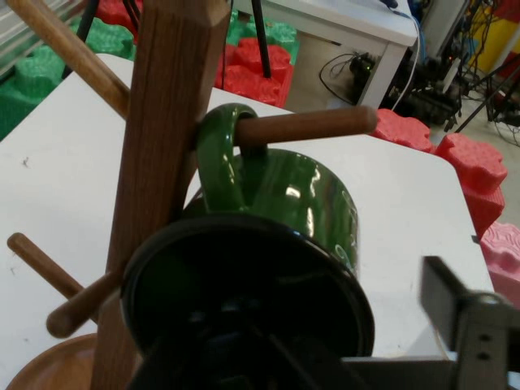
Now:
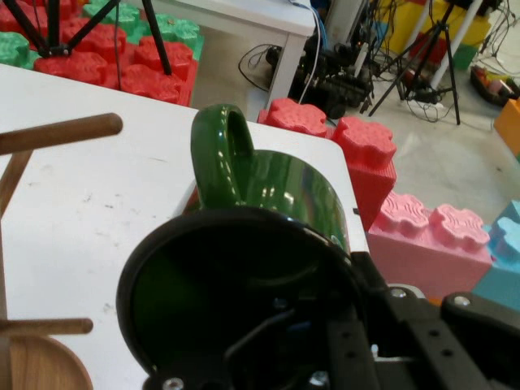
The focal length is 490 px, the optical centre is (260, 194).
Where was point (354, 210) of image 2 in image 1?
[473, 237]
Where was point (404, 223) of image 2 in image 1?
[505, 254]
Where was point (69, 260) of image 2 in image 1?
hidden
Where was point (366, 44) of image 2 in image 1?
[458, 59]
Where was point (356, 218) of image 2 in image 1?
[475, 248]
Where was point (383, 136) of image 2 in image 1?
[492, 157]
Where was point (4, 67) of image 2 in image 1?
[115, 59]
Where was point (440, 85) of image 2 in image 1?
out of view
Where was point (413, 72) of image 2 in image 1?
[503, 94]
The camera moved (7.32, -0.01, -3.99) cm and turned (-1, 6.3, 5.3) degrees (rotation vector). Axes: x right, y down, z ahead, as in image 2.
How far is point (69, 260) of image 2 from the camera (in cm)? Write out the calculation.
Same point in image 1: hidden, so can't triangulate
Depth by eye ~ 52.3 cm
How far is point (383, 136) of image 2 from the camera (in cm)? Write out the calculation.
Same point in image 1: (492, 157)
Lens distortion: small
Corrected for the turn = (492, 157) rotated by (1, -6.3, -5.3) degrees = (425, 132)
Disparity in x = 425 - 383 = 42 px
Pixels from centre = 425 - 260 = 165 px
Depth = (focal length * move right - pixels from centre * move ahead) / disparity = (490 * 7.32 - 165 * (-3.99)) / 42 = (3586.8 - (-658.35)) / 42 = 4245.15 / 42 = 101.1 cm
